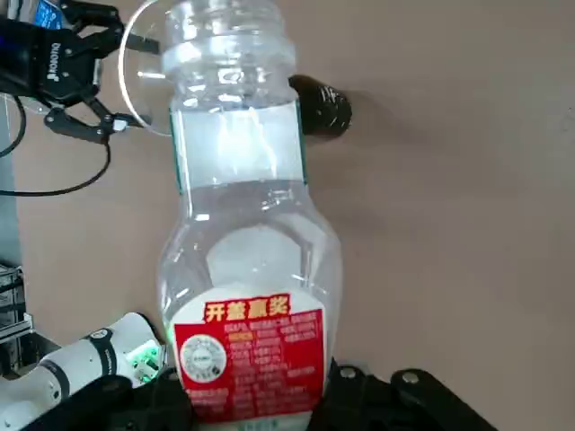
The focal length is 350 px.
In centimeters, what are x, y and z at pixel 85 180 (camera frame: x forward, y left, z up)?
(97.1, 57.0, 10.2)

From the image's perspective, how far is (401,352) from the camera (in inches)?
23.92

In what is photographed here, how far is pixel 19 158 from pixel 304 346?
4.555 feet

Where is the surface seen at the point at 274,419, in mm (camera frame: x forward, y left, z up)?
(97, 4, -57)

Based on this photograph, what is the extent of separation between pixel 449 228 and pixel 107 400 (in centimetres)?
53.9

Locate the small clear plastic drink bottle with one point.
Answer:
[243, 242]

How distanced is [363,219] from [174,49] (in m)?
0.532

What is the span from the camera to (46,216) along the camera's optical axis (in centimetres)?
110.6

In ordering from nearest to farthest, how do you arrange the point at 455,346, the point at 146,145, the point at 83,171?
the point at 455,346
the point at 146,145
the point at 83,171

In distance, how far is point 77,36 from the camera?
1.326 feet

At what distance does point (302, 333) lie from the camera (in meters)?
0.095

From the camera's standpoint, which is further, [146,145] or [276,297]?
[146,145]

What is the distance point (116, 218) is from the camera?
0.932 meters

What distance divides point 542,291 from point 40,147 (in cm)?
130.2

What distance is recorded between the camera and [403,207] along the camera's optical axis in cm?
57.1

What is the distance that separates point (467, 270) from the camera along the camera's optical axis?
53.8 cm

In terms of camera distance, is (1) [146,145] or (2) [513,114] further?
(1) [146,145]

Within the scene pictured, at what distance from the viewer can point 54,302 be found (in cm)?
116.0
